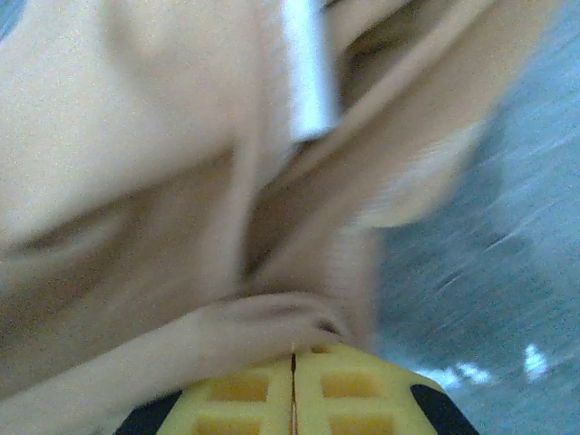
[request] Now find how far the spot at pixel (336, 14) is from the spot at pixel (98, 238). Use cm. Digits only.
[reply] 10.3
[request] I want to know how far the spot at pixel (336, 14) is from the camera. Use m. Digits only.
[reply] 0.089
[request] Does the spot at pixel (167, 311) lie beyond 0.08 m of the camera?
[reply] yep
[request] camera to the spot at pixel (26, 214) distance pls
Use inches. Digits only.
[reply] 5.0
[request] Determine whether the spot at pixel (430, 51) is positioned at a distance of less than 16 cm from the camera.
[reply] yep
